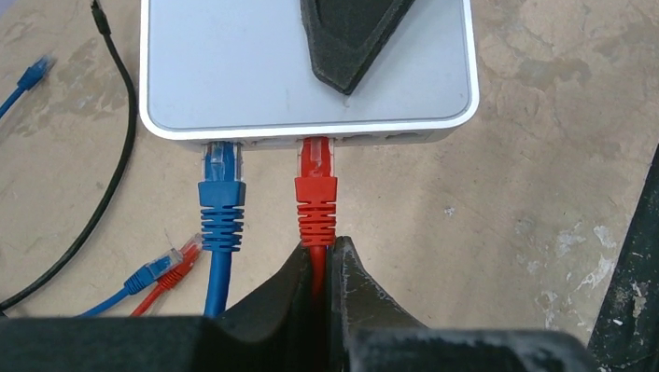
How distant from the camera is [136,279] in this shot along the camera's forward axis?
0.279 meters

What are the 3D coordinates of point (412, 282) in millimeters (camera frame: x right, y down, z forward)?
(52, 60, 248)

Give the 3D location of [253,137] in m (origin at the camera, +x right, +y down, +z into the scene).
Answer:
(-0.023, -0.015, 0.123)

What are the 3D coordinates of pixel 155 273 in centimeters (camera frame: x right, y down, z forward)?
(-11.8, 5.9, 27.8)

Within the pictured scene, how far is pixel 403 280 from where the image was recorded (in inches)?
9.82

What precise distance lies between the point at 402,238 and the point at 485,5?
0.676ft

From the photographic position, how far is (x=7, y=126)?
0.421m

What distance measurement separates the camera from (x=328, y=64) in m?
0.116

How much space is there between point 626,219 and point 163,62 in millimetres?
255

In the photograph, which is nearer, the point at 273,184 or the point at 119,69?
the point at 273,184

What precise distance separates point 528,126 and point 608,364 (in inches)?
5.87

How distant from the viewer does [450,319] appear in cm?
23.3

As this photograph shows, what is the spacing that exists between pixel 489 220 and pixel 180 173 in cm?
24.0

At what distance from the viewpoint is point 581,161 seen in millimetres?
247

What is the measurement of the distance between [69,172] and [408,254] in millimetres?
310

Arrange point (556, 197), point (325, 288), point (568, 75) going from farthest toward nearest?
point (568, 75) > point (556, 197) > point (325, 288)

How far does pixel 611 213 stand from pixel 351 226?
0.160 meters

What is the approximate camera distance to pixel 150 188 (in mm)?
335

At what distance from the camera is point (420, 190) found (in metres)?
0.270

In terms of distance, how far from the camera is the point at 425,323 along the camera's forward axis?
0.237 m

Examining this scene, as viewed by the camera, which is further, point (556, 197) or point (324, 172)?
point (556, 197)

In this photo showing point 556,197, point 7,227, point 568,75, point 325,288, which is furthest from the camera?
point 7,227

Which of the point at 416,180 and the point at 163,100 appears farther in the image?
the point at 416,180
